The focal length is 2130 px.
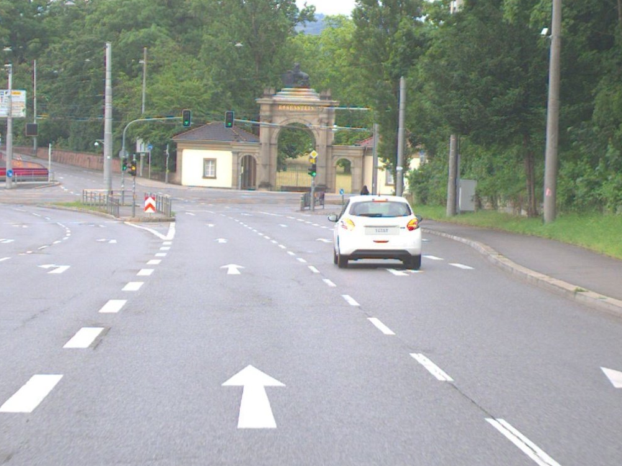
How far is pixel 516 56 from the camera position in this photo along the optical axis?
78.5 meters

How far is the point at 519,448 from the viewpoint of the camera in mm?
13008

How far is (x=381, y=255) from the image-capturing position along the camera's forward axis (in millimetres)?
41688

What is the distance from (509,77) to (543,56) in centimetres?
207

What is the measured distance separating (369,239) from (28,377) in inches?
967

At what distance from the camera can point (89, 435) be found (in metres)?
13.3

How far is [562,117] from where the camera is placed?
256 ft

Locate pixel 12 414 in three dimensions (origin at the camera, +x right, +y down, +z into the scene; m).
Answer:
(-2.04, 1.24, 14.60)

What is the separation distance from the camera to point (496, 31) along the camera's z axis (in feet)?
255

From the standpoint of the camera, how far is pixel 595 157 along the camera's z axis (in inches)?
3122

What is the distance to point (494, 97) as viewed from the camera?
77.8 m

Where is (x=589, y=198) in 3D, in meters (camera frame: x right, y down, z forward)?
(9.48, -1.18, 72.29)

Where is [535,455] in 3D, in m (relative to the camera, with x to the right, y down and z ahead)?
(1.35, 1.33, 12.76)

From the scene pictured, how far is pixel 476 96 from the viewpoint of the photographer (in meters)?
77.7
